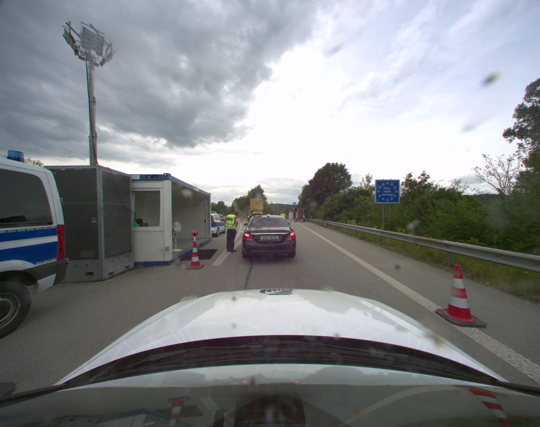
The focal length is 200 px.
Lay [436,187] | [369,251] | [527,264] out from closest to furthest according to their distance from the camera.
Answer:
[527,264] < [369,251] < [436,187]

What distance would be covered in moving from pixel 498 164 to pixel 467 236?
333 centimetres

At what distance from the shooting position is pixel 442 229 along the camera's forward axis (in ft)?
28.8

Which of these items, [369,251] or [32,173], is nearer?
[32,173]

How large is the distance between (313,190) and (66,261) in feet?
138

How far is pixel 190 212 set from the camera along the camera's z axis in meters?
12.0

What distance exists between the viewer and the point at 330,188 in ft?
132

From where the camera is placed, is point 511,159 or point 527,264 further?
point 511,159

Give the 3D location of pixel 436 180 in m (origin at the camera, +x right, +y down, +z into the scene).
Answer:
(11.42, -2.24, 14.21)

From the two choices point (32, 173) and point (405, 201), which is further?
point (405, 201)

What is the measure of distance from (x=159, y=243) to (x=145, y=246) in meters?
0.43

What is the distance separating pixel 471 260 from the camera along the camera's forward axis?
5195 millimetres

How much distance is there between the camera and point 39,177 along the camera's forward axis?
3081 mm

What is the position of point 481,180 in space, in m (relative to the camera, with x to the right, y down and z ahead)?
(9.98, -1.53, 9.71)

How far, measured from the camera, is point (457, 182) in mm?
12220

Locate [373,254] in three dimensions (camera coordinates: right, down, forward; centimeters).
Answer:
(368, 153, 748)

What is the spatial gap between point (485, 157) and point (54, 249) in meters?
14.7

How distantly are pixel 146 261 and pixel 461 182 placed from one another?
1764 centimetres

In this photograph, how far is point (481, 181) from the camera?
9783mm

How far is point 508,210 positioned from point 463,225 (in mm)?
1815

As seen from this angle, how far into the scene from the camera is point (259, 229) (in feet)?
20.7

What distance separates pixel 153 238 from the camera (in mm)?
6183

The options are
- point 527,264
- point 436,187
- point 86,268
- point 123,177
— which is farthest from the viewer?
point 436,187
